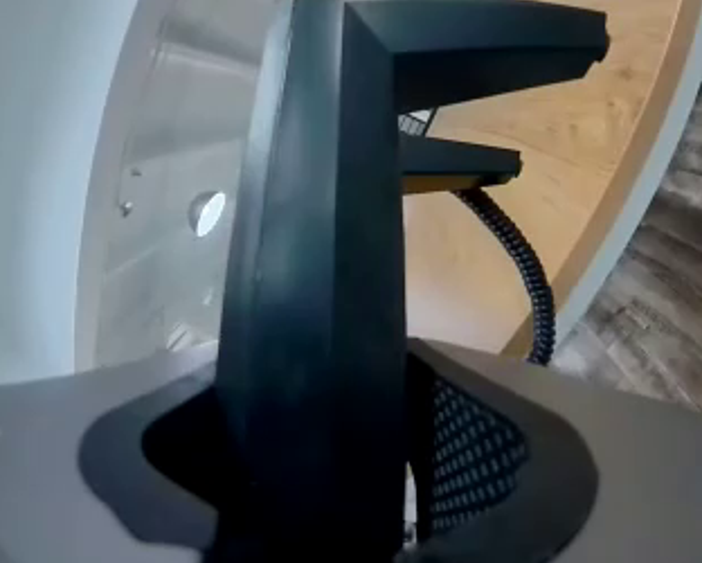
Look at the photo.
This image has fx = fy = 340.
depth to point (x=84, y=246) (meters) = 1.65
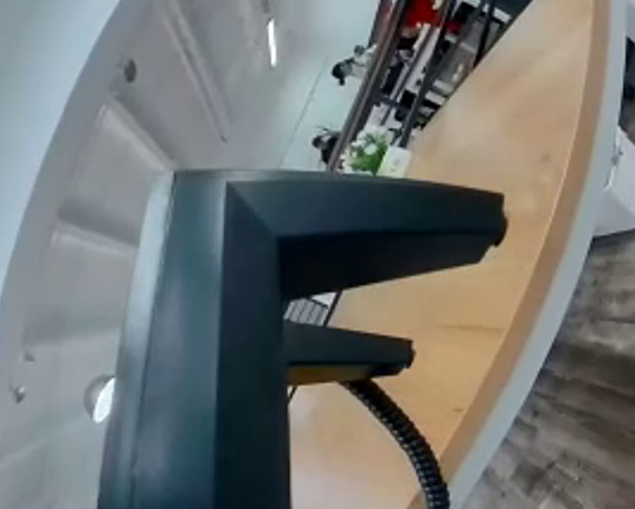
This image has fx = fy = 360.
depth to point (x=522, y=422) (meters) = 1.14
